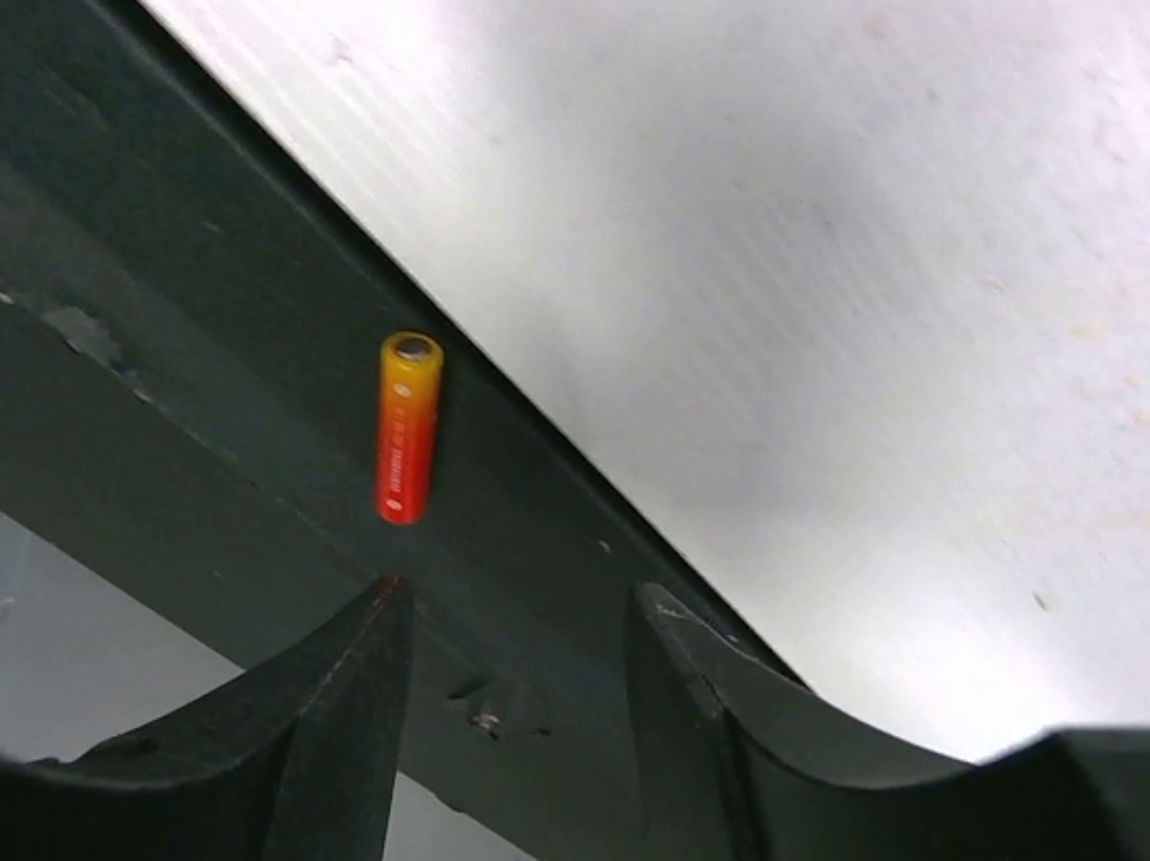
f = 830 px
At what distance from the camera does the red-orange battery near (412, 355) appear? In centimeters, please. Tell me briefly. The red-orange battery near (412, 355) is at a depth of 14.7 centimeters.
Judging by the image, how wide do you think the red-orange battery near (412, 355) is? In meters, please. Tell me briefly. The red-orange battery near (412, 355) measures 0.010 meters across.
